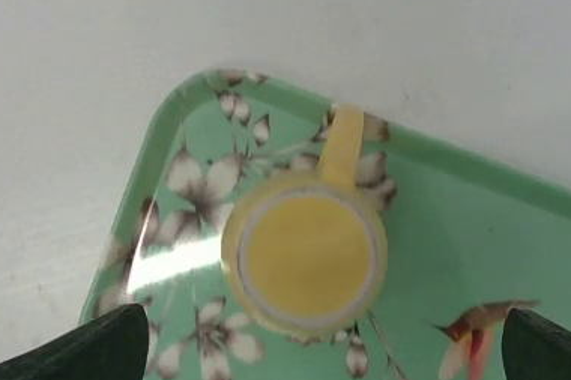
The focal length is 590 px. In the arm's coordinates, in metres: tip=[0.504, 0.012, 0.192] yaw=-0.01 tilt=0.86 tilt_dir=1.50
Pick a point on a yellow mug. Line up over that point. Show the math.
Yellow mug: at (305, 257)
Spot straight below the gripper: (313, 291)
Offset right in the picture ≈ -0.003 m
Offset up in the picture ≈ 0.013 m
Picture right, in the arm's axes = (cos(yaw), sin(yaw)) = (cos(-0.01), sin(-0.01)) = (1.000, -0.010)
Picture up, in the arm's axes = (-sin(yaw), cos(yaw)) = (0.010, 1.000)
Move = offset right · picture right + offset up · picture up = -0.003 · (1.000, -0.010) + 0.013 · (0.010, 1.000) = (-0.003, 0.013) m
Goal = tip + move = (0.504, 0.012) + (-0.003, 0.013) = (0.501, 0.025) m
Length of the move = √((-0.003)² + 0.013²) = 0.013 m
Lined up before moving (within 0.02 m)? 0.013 < 0.02, so yes
